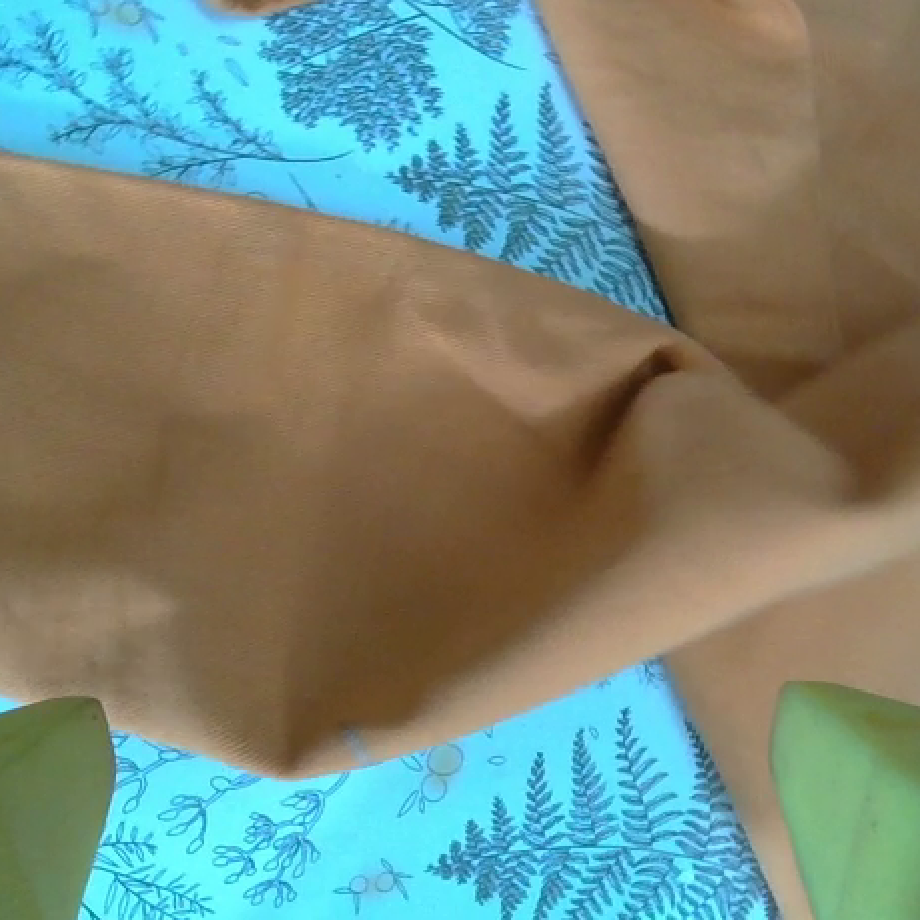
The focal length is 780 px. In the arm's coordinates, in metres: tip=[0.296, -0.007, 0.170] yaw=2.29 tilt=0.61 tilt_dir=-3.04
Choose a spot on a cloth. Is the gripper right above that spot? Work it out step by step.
Cloth: at (375, 462)
Spot straight below the gripper: (254, 581)
Gap right in the picture ~ 0.039 m
Gap up in the picture ~ 0.032 m
Picture right, in the arm's axes = (cos(yaw), sin(yaw)) = (cos(2.29), sin(2.29)) = (-0.659, 0.752)
Picture up, in the arm's axes = (-sin(yaw), cos(yaw)) = (-0.752, -0.659)
Move = gap right * picture right + gap up * picture up = 0.039 * (-0.659, 0.752) + 0.032 * (-0.752, -0.659) = (-0.050, 0.008) m
Goal = tip + move = (0.296, -0.007) + (-0.050, 0.008) = (0.246, 0.001) m
Length of the move = sqrt((-0.050)**2 + 0.008**2) = 0.051 m
Lined up (within 0.02 m)? 0.051 >= 0.02, so no
